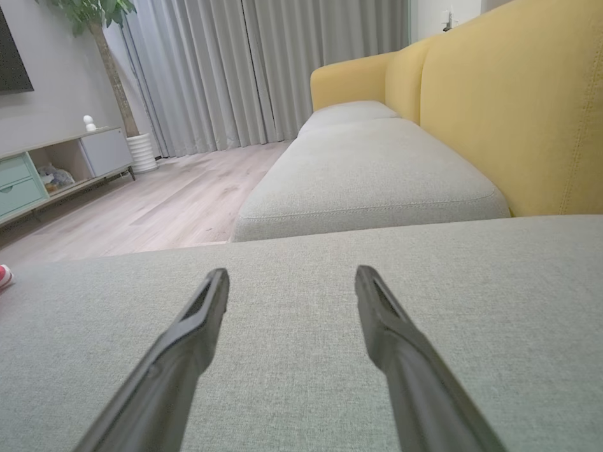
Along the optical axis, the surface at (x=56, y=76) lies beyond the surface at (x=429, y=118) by 1.28 m.
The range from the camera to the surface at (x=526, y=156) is 0.59 m.
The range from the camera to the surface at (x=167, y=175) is 2.95 m.
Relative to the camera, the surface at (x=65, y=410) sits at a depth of 0.21 m.
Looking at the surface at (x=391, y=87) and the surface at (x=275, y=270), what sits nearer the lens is the surface at (x=275, y=270).
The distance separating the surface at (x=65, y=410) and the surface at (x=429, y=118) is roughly 1.43 m.
